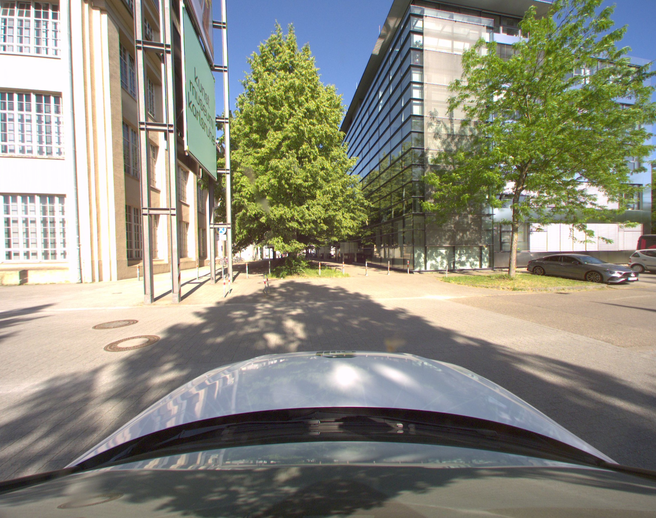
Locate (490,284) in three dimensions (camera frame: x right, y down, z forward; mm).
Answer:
(7528, 1258, 11683)

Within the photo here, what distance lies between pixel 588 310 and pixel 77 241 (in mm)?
21380

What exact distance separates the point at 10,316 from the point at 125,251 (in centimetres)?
913

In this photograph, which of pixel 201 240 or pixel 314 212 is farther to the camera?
pixel 201 240

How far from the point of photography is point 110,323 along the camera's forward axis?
18.7 ft

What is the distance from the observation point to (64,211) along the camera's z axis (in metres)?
13.6

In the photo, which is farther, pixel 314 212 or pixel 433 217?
pixel 433 217

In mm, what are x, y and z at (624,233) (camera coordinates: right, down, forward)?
(24440, -1970, 20514)

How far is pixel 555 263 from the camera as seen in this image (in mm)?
14243

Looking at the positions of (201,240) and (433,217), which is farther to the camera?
(201,240)

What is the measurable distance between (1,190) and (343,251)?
1107 inches

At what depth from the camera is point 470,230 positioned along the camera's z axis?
17.1m

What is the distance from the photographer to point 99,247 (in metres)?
13.5

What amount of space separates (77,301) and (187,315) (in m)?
5.42

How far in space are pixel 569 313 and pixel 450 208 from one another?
9012mm

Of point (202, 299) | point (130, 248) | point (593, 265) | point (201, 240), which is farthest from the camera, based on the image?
point (201, 240)

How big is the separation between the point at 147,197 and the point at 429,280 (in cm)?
1291

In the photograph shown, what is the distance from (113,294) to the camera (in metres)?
9.94

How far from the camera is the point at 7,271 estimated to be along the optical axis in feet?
40.7

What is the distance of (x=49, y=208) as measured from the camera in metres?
13.2

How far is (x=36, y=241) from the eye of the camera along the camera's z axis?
13433 millimetres

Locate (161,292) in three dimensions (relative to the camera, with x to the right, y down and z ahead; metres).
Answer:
(-7.21, 1.43, 10.34)

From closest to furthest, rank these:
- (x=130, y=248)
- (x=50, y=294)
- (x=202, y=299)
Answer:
(x=202, y=299) → (x=50, y=294) → (x=130, y=248)
